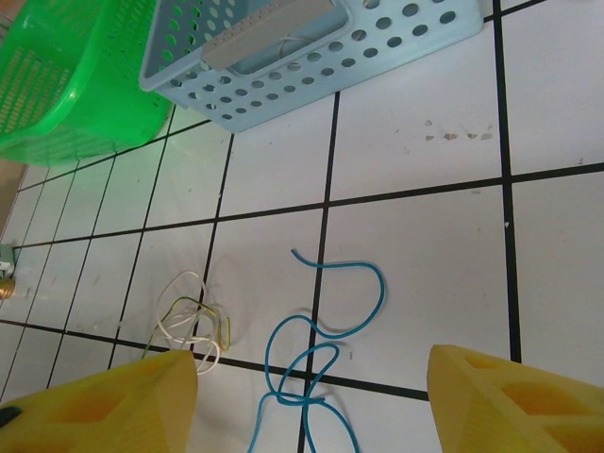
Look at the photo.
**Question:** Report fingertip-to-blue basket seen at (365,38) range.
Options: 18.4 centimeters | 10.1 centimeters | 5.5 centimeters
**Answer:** 18.4 centimeters

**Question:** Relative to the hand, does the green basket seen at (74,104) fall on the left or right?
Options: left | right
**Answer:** left

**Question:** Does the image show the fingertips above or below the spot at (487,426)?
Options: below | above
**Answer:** above

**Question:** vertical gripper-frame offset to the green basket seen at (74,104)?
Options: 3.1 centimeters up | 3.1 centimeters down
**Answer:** 3.1 centimeters up

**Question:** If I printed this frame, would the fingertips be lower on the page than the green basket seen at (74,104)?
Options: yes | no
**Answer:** yes

